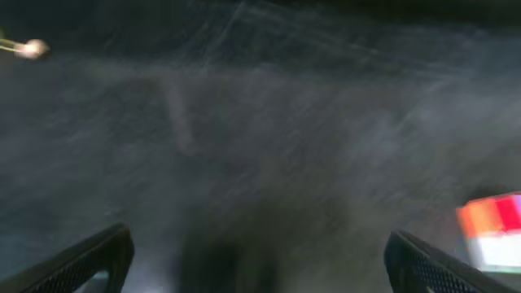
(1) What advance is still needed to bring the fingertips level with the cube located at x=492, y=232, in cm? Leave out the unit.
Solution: 8.6
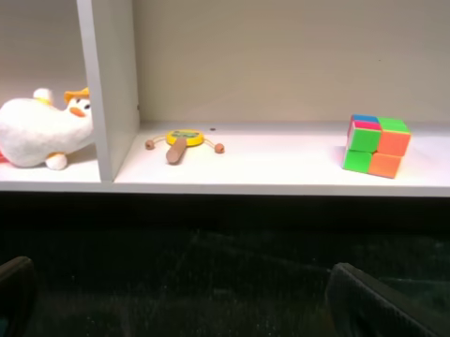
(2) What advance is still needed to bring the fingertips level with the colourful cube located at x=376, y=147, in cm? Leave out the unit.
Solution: 21.9
